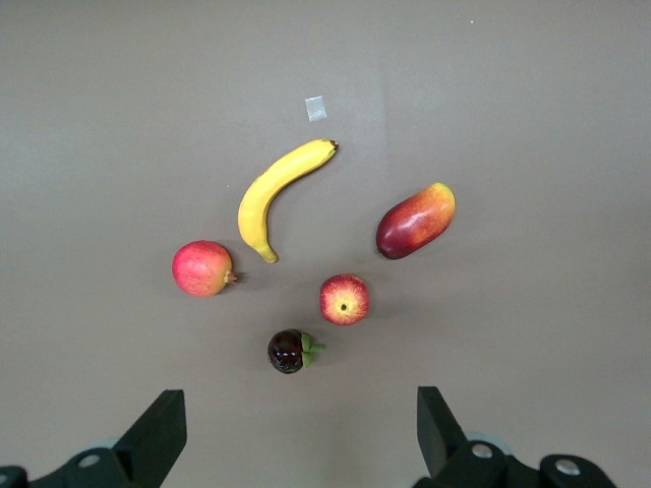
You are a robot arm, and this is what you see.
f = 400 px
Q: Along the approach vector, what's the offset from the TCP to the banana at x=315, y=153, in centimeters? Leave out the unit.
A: 36.9
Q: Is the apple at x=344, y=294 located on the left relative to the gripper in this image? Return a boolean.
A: False
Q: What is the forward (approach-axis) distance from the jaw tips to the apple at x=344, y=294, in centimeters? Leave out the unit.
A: 35.5
